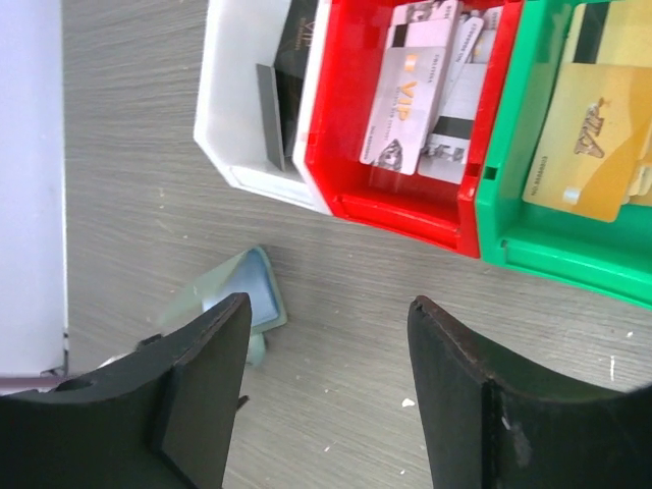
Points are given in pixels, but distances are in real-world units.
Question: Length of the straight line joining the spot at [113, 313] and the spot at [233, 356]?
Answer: 56.6 centimetres

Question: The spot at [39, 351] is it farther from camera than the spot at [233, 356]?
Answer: yes

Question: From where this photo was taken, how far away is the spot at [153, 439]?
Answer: 7.2 centimetres

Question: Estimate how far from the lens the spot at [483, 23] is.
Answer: 28.0 centimetres

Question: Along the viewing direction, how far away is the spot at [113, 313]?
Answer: 62.0 centimetres

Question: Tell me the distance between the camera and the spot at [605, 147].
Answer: 24.9 centimetres

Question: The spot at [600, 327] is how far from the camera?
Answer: 27.5 centimetres

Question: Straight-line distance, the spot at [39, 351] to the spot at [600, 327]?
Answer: 84.5 centimetres

